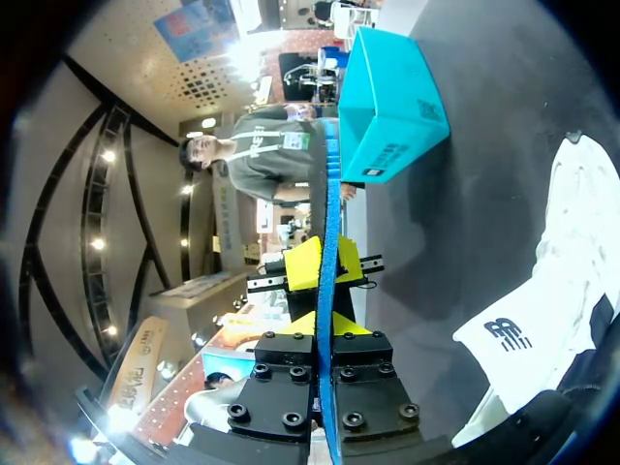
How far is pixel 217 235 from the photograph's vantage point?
676.3cm

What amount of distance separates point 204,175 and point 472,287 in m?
7.83

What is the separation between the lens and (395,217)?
0.55 metres

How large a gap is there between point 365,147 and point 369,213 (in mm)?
455

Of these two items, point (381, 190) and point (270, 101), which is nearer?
point (381, 190)

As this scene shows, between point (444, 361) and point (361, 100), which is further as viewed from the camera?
point (361, 100)

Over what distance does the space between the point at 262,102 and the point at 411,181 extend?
6.43 metres

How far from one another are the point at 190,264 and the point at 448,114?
7.64 m

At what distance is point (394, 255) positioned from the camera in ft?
1.83

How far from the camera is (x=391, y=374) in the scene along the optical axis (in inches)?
2.53

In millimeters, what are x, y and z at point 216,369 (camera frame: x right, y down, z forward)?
(-813, 992, 1148)

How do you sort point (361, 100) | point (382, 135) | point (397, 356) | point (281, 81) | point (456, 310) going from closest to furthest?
point (456, 310) < point (382, 135) < point (397, 356) < point (361, 100) < point (281, 81)

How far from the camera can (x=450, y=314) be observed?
0.952ft

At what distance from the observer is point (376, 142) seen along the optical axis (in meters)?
0.35

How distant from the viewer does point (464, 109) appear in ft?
0.71

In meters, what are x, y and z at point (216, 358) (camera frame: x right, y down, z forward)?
(-0.807, 0.905, 1.179)

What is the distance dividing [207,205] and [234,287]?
3197 millimetres

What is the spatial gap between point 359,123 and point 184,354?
545.4 centimetres

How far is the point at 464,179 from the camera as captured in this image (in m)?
0.26

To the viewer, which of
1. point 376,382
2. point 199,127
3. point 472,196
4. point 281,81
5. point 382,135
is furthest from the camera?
point 199,127

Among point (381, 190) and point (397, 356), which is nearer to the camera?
point (397, 356)

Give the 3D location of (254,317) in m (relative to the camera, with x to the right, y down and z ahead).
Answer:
(-1.763, 1.996, 4.678)

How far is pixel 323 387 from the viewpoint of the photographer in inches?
3.09
